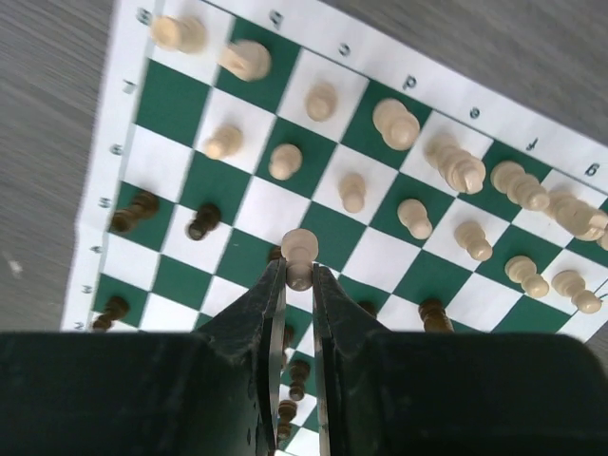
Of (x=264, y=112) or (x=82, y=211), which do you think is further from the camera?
(x=82, y=211)

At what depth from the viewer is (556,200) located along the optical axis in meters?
0.198

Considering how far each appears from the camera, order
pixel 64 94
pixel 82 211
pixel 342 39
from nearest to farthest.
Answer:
pixel 342 39 < pixel 64 94 < pixel 82 211

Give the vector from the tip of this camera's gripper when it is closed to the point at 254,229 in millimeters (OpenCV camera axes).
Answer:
(-29, -17, 81)

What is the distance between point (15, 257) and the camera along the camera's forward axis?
25.8 cm

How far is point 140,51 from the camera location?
0.193 meters

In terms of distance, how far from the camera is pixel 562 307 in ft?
0.772

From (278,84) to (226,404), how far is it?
0.173 metres

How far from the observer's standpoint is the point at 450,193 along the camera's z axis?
21.0 centimetres

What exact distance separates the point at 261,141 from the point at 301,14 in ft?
0.216

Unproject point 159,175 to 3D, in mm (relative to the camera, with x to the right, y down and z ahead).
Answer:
(-87, -31, 221)

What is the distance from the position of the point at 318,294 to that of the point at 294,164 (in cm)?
10.3

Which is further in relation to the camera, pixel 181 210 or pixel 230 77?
pixel 181 210

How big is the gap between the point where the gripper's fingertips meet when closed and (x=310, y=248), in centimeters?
1.3

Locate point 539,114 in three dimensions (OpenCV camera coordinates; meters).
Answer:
(0.120, -0.058, 0.189)

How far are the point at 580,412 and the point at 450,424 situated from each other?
0.036 ft

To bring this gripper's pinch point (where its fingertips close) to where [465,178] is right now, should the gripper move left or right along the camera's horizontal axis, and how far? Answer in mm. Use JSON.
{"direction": "right", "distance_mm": 68}

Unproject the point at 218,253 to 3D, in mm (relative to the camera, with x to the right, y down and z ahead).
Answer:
(-56, 16, 240)

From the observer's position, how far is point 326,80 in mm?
191

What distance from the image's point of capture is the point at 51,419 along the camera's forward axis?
30 mm

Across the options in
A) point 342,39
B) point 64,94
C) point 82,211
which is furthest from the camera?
point 82,211

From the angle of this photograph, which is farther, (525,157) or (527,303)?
(527,303)

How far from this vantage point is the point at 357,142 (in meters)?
0.202

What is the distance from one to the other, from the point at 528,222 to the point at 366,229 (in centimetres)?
9.3

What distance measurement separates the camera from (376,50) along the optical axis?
0.183 m

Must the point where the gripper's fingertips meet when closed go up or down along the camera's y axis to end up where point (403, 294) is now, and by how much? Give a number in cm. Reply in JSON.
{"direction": "down", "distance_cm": 2.5}

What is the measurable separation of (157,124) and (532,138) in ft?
0.668
